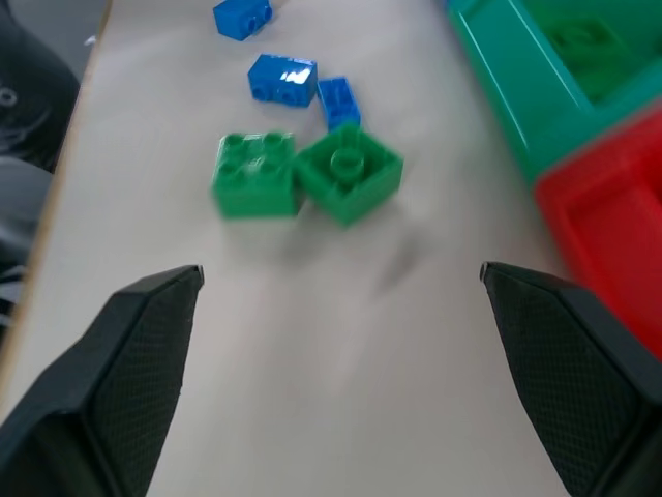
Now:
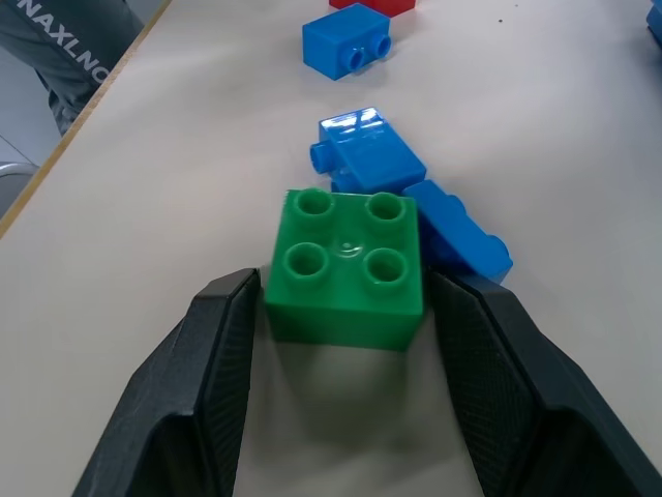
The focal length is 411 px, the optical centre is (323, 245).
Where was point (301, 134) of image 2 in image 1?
[228, 76]
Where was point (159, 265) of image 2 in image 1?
[166, 156]
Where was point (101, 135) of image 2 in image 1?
[100, 100]
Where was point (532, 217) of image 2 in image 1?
[364, 94]
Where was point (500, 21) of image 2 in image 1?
out of view
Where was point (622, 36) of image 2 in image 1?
out of view
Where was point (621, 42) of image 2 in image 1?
out of view
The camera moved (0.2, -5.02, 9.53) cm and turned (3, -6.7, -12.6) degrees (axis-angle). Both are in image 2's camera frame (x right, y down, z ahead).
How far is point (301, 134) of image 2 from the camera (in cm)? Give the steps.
In image 1: (228, 76)
Lens distortion: small
Corrected for the turn = (228, 76) rotated by (-3, 6.7, 12.6) degrees = (314, 92)
Parallax in y = 92 - 134 = -42 px
Pixels from centre = 92 - 245 = -153 px
Depth = (focal length * move down - pixels from centre * move ahead) / parallax = (411 * (-5.02) - (-153) * 9.53) / (-42) = (-2063.22 - (-1458.09)) / (-42) = -605.13 / (-42) = 14.4 cm
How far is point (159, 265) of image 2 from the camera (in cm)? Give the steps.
In image 1: (166, 156)
Lens distortion: small
Corrected for the turn = (166, 156) rotated by (-3, 6.7, 12.6) degrees = (240, 155)
Parallax in y = 155 - 265 = -110 px
Pixels from centre = 155 - 245 = -90 px
Depth = (focal length * move down - pixels from centre * move ahead) / parallax = (411 * (-5.02) - (-90) * 9.53) / (-110) = (-2063.22 - (-857.7)) / (-110) = -1205.52 / (-110) = 11.0 cm
